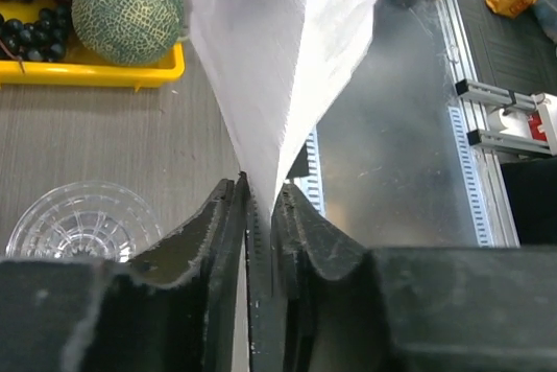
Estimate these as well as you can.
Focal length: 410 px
After turning this image 90 degrees to the right, is the melon in the top or bottom half? Top.
Relative to the melon, does the gripper go away from or toward it when sliding slightly left in the camera's view? Toward.
